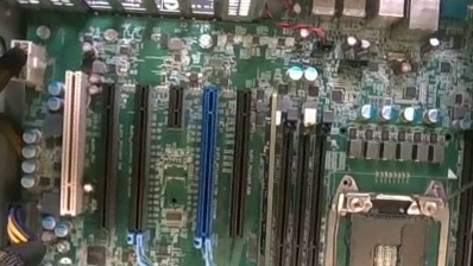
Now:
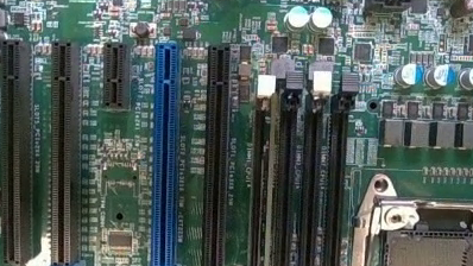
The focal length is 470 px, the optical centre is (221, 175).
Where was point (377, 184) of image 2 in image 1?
[345, 182]
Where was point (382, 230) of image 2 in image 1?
[347, 213]
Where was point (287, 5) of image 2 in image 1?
[288, 64]
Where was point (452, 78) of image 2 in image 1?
[394, 114]
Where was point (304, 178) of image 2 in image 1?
[297, 177]
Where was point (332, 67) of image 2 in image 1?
[316, 105]
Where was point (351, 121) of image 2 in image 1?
[328, 141]
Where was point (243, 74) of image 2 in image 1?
[258, 108]
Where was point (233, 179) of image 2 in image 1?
[250, 177]
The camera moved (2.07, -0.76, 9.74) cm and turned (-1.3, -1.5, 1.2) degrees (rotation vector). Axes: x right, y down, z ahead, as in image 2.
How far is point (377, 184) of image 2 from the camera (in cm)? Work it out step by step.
In image 1: (345, 182)
Lens distortion: small
Corrected for the turn = (345, 182) rotated by (1.3, 1.5, -1.2) degrees = (358, 169)
Shift in x = 358 − 377 = -19 px
Pixels from centre = 358 − 221 = 137 px
Depth = (focal length × move right − pixels from centre × move ahead) / shift = (470 × 2.07 − 137 × 9.74) / (-19) = (972.9 − 1334.38) / (-19) = -361.48 / (-19) = 19.0 cm
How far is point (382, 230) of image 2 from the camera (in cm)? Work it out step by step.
In image 1: (347, 213)
Lens distortion: small
Corrected for the turn = (347, 213) rotated by (1.3, 1.5, -1.2) degrees = (361, 200)
Shift in y = 200 − 230 = -30 px
Pixels from centre = 200 − 175 = 25 px
Depth = (focal length × move down − pixels from centre × move ahead) / shift = (470 × (-0.76) − 25 × 9.74) / (-30) = (-357.2 − 243.5) / (-30) = -600.7 / (-30) = 20.0 cm
